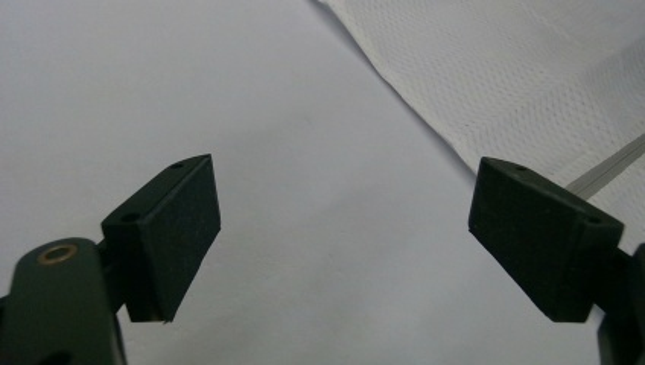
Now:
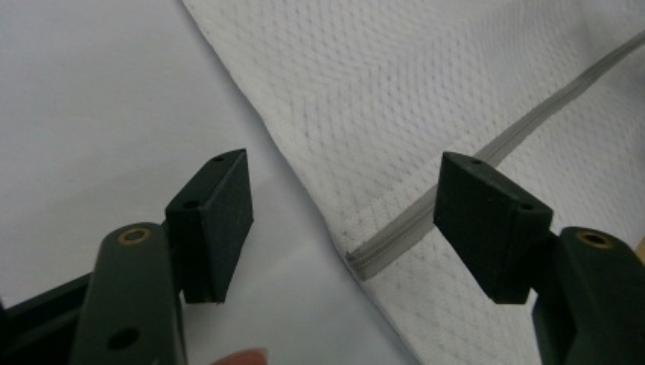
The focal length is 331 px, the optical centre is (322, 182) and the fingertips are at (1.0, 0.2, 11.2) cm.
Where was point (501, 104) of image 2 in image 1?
[616, 129]
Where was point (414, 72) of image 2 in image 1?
[540, 112]
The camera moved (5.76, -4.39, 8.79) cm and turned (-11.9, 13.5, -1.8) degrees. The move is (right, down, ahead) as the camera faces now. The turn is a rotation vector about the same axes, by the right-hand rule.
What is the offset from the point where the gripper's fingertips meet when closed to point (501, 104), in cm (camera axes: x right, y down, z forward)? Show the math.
In image 1: (616, 129)
Lens distortion: small
Corrected for the turn = (616, 129) rotated by (11.9, -13.5, 1.8) degrees = (511, 77)
Shift in y = 77 - 104 = -27 px
Pixels from centre = 77 - 182 = -105 px
Depth = (focal length × move down - pixels from centre × move ahead) / shift = (331 × (-4.39) - (-105) × 8.79) / (-27) = (-1453.09 - (-922.95)) / (-27) = -530.14 / (-27) = 19.6 cm
Right of the camera = (x - centre x) × depth / focal length = (501 - 322) × 19.6 / 331 = 10.6 cm
Down from the camera = (y - centre y) × depth / focal length = (104 - 182) × 19.6 / 331 = -4.6 cm
Offset = (right, down, depth) - fingertips = (10.6, -4.6, 19.6) - (1.0, 0.2, 11.2) = (9.6, -4.8, 8.4) cm
Between the fingers? no
